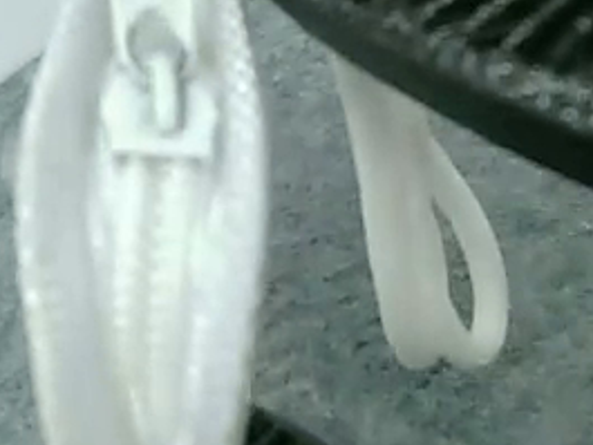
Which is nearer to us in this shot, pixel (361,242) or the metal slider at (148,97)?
the metal slider at (148,97)
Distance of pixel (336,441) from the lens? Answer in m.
0.266 m
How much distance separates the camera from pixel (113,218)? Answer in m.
0.099 m
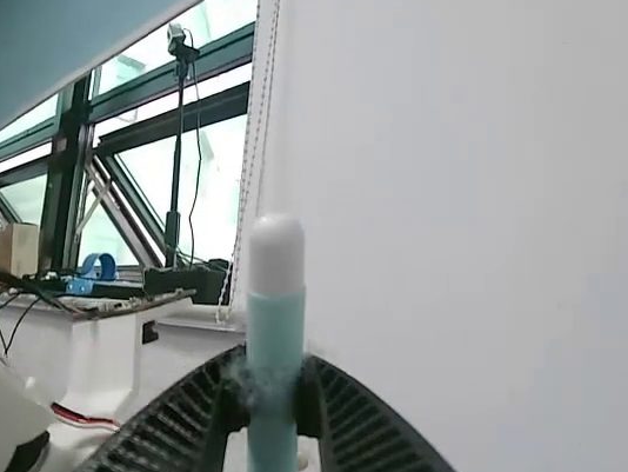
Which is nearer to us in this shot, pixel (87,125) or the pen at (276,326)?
the pen at (276,326)
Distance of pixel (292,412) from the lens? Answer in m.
0.124 m
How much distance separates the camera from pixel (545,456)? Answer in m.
0.413 m
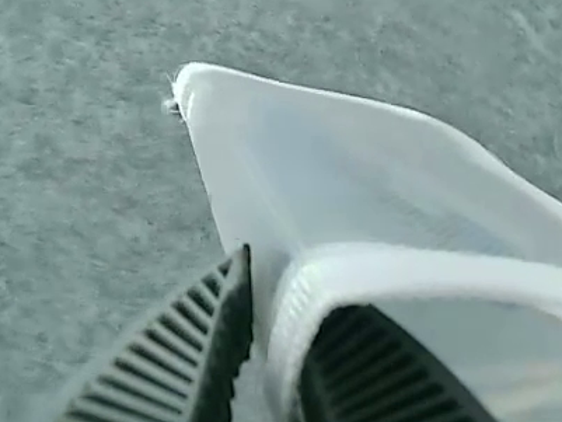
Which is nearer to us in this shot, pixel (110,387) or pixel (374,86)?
pixel (110,387)
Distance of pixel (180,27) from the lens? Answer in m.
0.288 m
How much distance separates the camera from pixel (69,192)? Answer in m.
0.266 m
